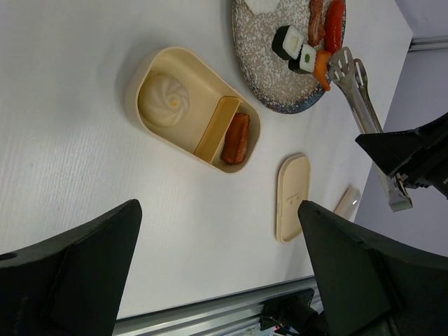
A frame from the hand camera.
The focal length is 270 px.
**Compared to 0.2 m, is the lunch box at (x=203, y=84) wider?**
no

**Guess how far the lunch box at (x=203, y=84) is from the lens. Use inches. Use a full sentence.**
Along the camera's viewing axis, the lunch box at (x=203, y=84) is 14.2 in out.

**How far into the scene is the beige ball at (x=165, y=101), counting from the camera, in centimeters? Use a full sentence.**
Relative to the camera, the beige ball at (x=165, y=101) sits at a depth of 29.6 cm.

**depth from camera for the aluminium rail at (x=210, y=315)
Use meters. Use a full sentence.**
The z-distance from the camera to the aluminium rail at (x=210, y=315) is 0.487 m.

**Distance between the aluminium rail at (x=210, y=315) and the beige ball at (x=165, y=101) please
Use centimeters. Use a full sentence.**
The 3D distance between the aluminium rail at (x=210, y=315) and the beige ball at (x=165, y=101) comes to 38.7 cm.

